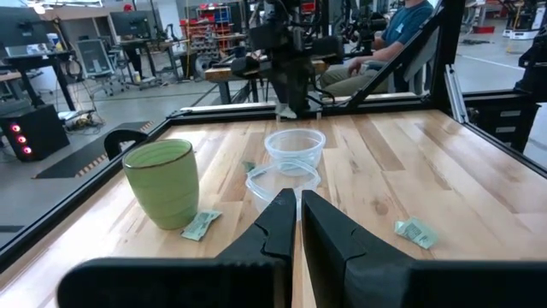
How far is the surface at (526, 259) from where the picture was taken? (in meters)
0.289 m
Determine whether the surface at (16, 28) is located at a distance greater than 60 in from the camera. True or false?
True
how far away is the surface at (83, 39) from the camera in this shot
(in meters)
4.029 m
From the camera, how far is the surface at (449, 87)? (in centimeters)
67.4 cm
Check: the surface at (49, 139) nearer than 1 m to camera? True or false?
False
